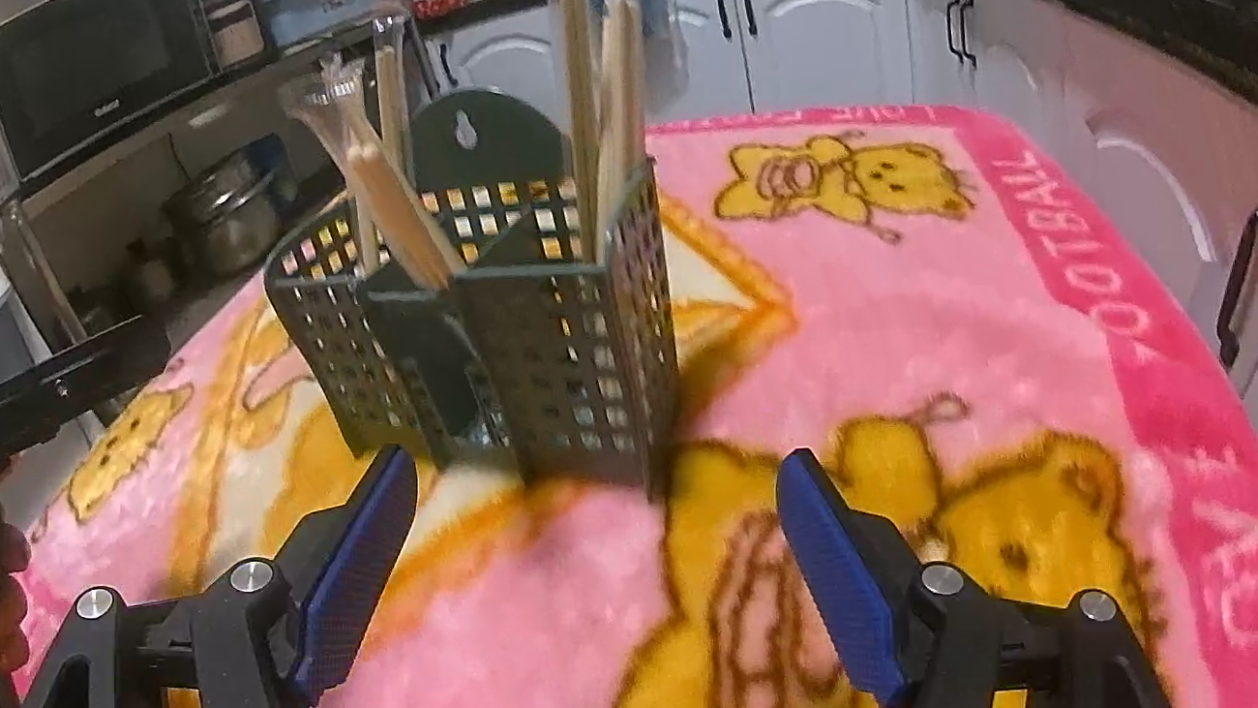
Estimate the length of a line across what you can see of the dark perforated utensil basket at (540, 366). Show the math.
True size ≈ 17.2 cm
Edge pixels: (453, 461), (506, 97)
Size in the image = √((506 − 453)² + (461 − 97)²) = 368 px
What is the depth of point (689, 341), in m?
0.320
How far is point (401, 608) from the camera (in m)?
0.215
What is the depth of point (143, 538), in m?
0.272
